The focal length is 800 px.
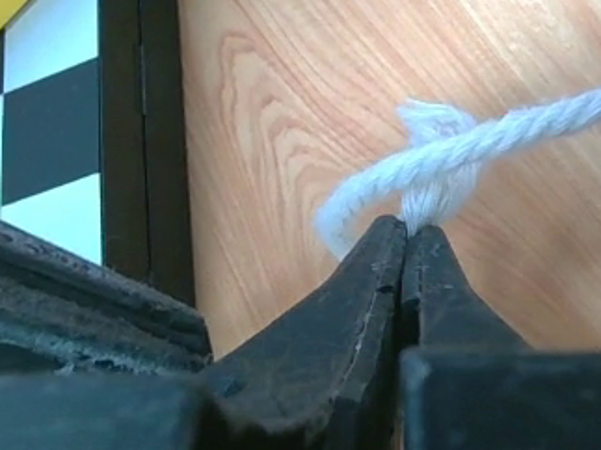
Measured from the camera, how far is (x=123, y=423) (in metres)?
0.036

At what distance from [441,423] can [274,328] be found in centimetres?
6.5

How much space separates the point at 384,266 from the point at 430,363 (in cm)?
8.0

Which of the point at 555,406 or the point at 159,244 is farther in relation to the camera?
the point at 159,244

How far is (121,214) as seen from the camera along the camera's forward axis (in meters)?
0.226

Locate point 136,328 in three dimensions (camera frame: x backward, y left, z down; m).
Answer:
(-0.111, 0.021, 0.013)

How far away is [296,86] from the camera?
24.3 cm

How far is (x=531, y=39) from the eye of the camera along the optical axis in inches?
8.08

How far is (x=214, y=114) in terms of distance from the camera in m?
0.258

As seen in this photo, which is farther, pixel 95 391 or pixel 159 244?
pixel 159 244

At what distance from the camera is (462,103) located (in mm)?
213

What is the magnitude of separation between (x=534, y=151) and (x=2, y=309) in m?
0.140

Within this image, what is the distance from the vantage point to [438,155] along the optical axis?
0.147 meters

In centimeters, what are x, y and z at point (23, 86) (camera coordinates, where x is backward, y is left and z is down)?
(-24.8, 8.0, -4.1)

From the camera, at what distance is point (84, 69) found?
23.6 cm

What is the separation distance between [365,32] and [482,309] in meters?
0.151

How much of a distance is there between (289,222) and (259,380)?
156mm

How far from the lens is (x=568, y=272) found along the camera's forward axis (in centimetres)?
18.9

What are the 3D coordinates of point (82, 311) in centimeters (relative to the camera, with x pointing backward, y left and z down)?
(-10.7, 2.6, 1.0)

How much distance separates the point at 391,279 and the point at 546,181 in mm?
99
